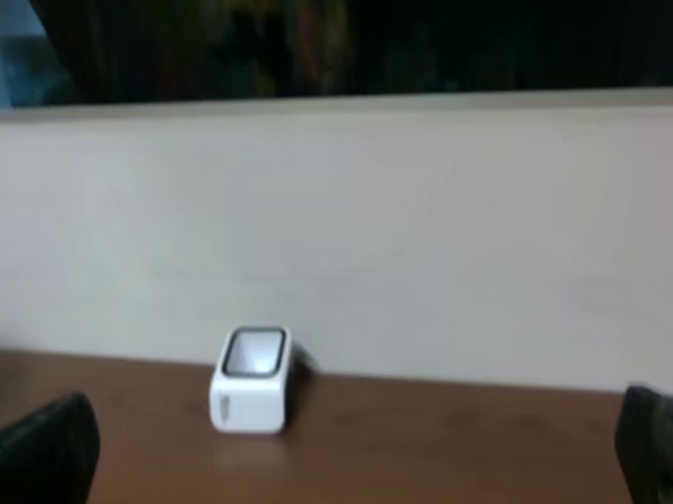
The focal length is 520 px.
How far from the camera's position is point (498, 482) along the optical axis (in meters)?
0.520

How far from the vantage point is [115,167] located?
0.726 m

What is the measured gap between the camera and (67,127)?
726 millimetres

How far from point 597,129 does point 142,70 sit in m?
0.598

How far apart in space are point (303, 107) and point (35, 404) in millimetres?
534

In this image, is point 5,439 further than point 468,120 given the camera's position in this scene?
No

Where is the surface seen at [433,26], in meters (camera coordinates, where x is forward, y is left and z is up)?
(0.620, -0.118, 0.274)

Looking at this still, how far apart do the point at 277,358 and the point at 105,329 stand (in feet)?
1.087

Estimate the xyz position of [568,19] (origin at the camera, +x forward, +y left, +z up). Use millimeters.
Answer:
(586, -270, 269)

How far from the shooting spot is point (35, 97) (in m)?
0.770

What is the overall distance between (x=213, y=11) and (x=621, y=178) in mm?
551

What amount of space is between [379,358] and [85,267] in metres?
0.459

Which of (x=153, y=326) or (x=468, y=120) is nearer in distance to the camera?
(x=468, y=120)

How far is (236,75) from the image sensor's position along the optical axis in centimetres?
69.3

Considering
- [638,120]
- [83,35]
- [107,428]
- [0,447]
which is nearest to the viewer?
[0,447]

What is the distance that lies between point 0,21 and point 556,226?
0.820 metres

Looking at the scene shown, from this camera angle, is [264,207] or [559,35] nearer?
[559,35]

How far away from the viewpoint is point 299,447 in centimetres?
59.1

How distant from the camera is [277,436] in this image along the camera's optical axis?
2.006ft

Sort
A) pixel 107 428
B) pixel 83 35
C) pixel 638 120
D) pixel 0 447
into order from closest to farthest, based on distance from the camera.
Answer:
pixel 0 447
pixel 638 120
pixel 107 428
pixel 83 35

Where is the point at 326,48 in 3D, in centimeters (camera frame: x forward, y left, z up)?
(65.6, 1.2, 26.0)

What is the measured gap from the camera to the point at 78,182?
74.6cm

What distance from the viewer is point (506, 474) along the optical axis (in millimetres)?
532
